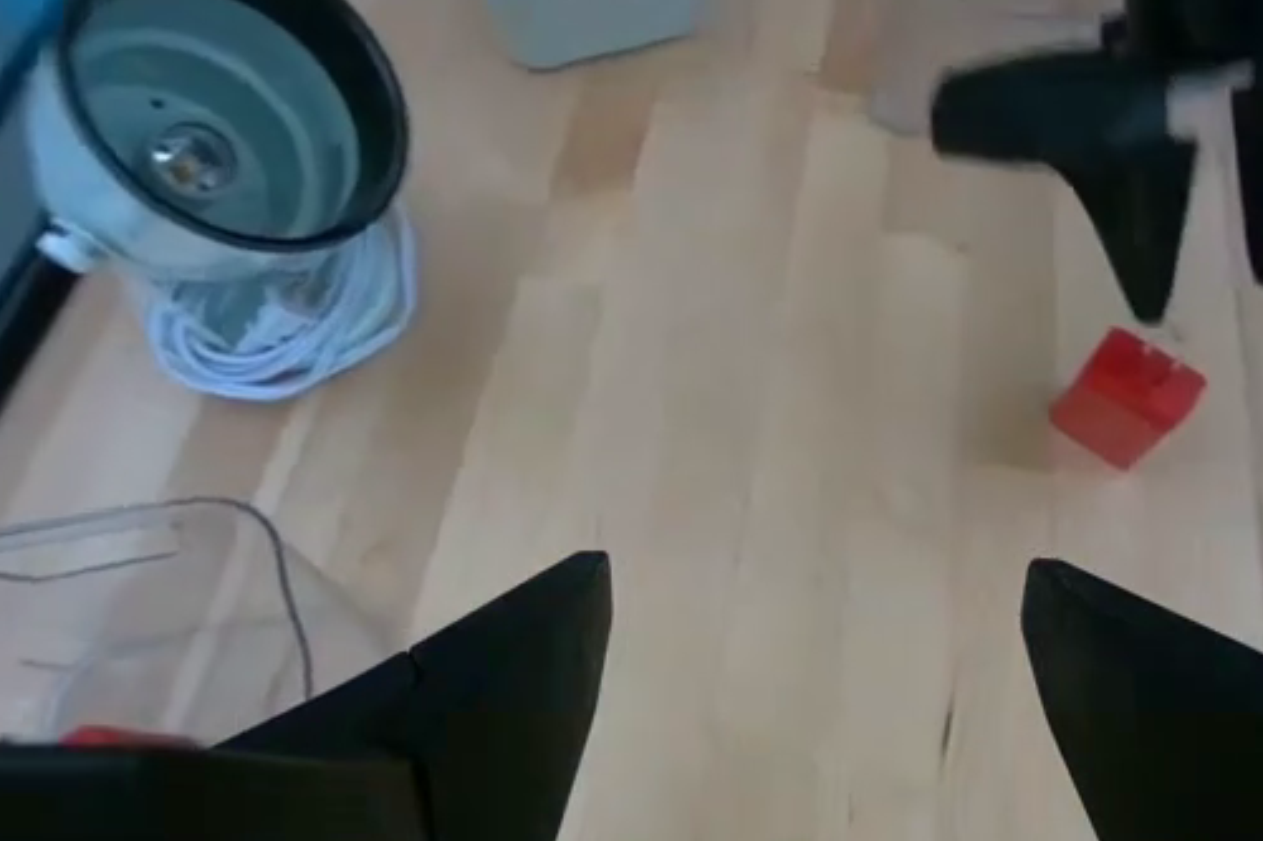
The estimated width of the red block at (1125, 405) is 4.3 centimeters.
